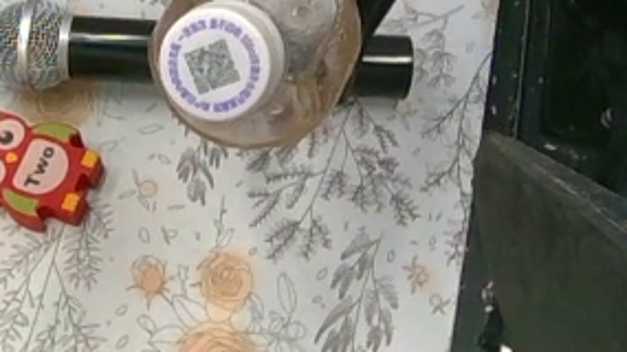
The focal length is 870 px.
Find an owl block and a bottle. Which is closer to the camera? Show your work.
Owl block: at (36, 172), depth ≈ 44.6 cm
Bottle: at (256, 42), depth ≈ 21.4 cm
Comparison: 21.4 < 44.6
Closer: bottle
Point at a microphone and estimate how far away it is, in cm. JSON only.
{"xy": [40, 47], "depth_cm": 45.4}
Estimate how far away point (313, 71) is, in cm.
24.7
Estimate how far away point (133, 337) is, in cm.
42.1
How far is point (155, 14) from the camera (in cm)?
51.8
